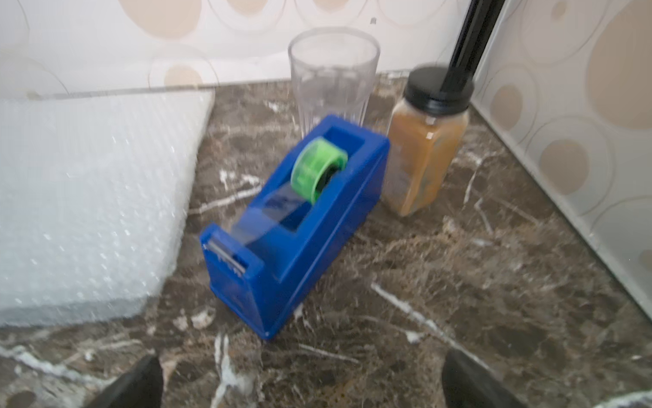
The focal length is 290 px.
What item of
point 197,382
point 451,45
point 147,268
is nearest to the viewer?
point 197,382

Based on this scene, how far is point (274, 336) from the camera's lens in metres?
0.192

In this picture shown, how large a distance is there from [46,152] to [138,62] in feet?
0.606

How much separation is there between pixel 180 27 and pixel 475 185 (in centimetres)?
41.0

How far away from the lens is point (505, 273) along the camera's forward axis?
0.234 metres

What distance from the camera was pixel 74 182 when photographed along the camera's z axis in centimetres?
25.7

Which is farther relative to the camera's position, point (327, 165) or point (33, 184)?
point (33, 184)

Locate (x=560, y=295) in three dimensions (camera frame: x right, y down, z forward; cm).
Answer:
(16.9, 6.2, 22.6)

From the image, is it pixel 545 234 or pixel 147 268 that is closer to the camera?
pixel 147 268

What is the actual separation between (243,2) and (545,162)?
1.362ft

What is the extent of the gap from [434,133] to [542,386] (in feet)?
0.522

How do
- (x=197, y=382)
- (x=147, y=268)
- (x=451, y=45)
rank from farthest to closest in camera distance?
1. (x=451, y=45)
2. (x=147, y=268)
3. (x=197, y=382)

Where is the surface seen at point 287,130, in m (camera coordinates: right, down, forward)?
(-0.046, -0.080, 0.335)

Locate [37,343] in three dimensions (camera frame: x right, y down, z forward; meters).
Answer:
(-0.195, 0.088, 0.178)

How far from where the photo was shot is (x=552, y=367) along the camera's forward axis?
0.639ft

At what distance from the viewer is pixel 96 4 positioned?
34.4 cm

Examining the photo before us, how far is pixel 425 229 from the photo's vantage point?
256 mm

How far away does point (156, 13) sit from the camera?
1.191 feet

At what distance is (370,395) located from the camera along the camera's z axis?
0.580 feet

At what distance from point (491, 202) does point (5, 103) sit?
1.824 feet

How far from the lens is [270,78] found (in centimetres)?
44.3

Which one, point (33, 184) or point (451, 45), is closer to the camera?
point (33, 184)

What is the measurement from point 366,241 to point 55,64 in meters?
0.489
